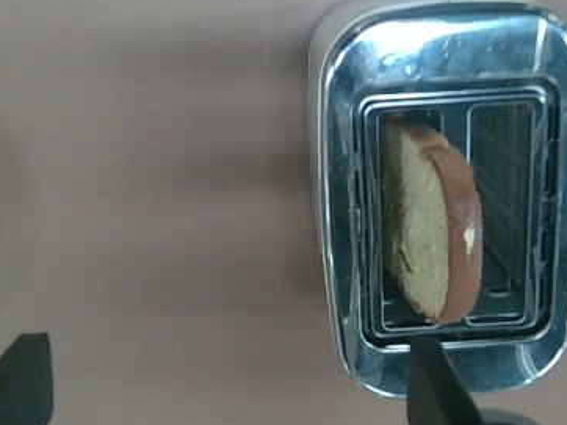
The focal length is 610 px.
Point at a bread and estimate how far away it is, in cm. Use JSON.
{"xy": [431, 203], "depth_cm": 32.4}
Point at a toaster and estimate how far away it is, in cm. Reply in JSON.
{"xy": [486, 69], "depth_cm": 33.6}
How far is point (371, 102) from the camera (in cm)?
34.3
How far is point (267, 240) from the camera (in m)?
0.559
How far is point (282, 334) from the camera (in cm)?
58.1
